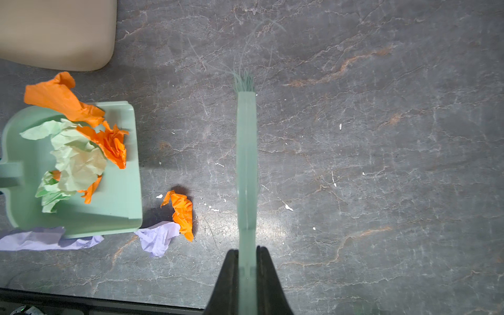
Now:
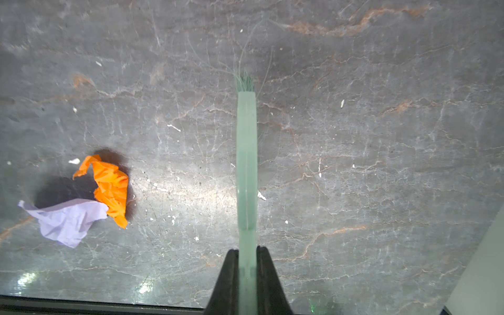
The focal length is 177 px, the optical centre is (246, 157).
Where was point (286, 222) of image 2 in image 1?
[313, 228]
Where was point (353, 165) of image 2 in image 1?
[363, 173]
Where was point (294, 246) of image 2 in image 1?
[326, 251]
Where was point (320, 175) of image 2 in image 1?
[335, 185]
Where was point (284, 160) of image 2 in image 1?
[302, 176]
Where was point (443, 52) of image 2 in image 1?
[417, 72]
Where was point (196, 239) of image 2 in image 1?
hidden
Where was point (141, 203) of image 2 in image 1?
[201, 222]
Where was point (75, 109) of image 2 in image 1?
[160, 163]
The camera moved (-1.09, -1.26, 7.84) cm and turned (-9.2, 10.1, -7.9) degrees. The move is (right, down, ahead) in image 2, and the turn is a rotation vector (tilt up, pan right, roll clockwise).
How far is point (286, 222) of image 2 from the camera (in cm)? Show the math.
Same point in image 1: (313, 228)
Lens distortion: small
Without the rotation = (313, 228) rotated by (9.2, -10.1, 7.9) degrees = (269, 200)
Shift in y = 200 - 222 = -22 px
Pixels from centre = 200 - 157 = 43 px
Depth = (focal length * move down - pixels from centre * move ahead) / shift = (177 * (-1.26) - 43 * 7.84) / (-22) = (-223.02 - 337.12) / (-22) = -560.14 / (-22) = 25.5 cm
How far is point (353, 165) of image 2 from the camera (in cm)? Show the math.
Same point in image 1: (363, 173)
Lens distortion: small
Without the rotation = (363, 173) rotated by (9.2, -10.1, 7.9) degrees = (321, 157)
Shift in x = 321 - 353 = -32 px
Pixels from centre = 321 - 246 = 75 px
Depth = (focal length * move right - pixels from centre * move ahead) / shift = (177 * (-1.09) - 75 * 7.84) / (-32) = (-192.93 - 588) / (-32) = -780.93 / (-32) = 24.4 cm
